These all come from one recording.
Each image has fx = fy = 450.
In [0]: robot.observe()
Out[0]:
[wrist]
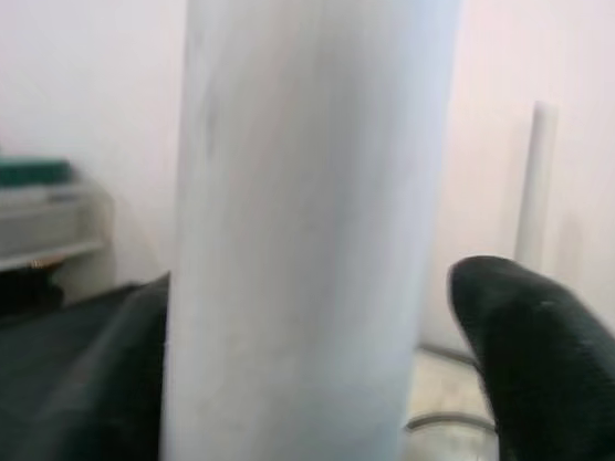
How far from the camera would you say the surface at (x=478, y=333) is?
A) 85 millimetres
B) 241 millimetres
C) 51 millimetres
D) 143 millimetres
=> A) 85 millimetres
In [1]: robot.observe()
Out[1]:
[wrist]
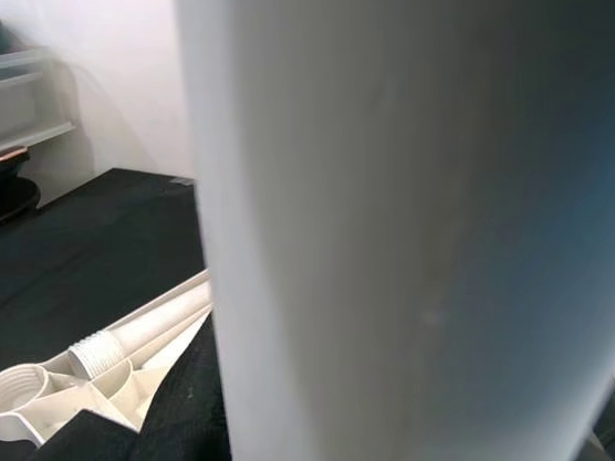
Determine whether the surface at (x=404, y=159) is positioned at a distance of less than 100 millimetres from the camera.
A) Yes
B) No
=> A) Yes
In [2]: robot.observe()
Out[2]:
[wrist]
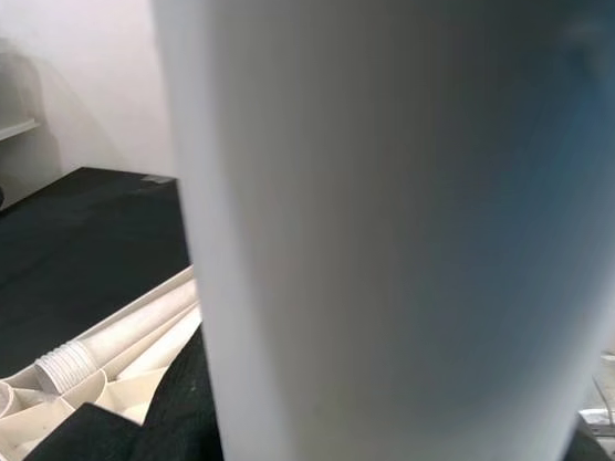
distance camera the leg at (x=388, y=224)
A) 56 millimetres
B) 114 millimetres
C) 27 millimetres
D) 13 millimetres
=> A) 56 millimetres
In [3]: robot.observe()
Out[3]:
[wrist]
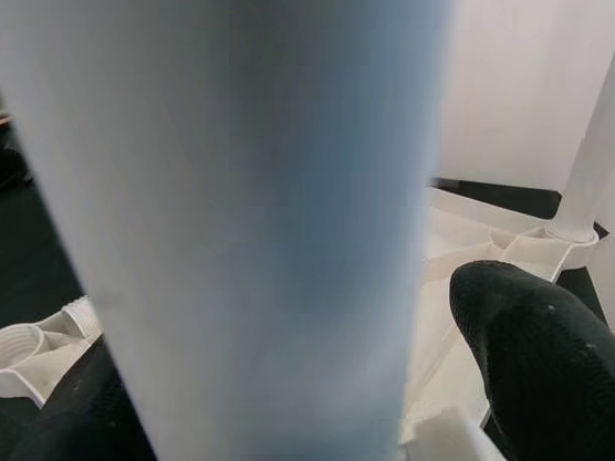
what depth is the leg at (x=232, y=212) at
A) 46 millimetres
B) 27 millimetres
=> A) 46 millimetres
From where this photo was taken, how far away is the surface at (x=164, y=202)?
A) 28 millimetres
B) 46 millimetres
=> B) 46 millimetres
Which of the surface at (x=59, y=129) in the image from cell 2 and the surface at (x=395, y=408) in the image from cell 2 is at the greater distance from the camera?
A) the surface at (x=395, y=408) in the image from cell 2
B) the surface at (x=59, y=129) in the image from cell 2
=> B) the surface at (x=59, y=129) in the image from cell 2
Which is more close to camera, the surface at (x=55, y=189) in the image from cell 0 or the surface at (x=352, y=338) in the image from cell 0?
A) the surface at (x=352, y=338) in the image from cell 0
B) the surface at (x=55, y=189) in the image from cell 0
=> A) the surface at (x=352, y=338) in the image from cell 0
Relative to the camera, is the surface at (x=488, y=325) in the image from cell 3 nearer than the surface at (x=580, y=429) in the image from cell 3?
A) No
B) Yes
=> A) No
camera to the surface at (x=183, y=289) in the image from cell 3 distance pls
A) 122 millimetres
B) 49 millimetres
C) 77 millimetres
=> B) 49 millimetres
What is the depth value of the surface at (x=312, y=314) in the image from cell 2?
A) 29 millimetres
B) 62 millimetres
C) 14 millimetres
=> B) 62 millimetres
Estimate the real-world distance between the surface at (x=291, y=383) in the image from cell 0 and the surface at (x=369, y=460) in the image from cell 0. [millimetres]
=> 18 millimetres
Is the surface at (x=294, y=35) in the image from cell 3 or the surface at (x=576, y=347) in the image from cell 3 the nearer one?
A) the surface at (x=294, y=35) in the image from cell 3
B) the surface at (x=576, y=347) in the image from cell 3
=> A) the surface at (x=294, y=35) in the image from cell 3
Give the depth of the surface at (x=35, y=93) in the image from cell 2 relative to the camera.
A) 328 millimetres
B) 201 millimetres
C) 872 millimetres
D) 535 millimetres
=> C) 872 millimetres
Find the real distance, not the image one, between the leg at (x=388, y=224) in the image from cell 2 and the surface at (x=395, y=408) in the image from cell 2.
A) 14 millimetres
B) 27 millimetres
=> B) 27 millimetres
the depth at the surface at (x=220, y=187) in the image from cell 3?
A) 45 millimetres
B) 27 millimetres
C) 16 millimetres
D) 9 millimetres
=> A) 45 millimetres
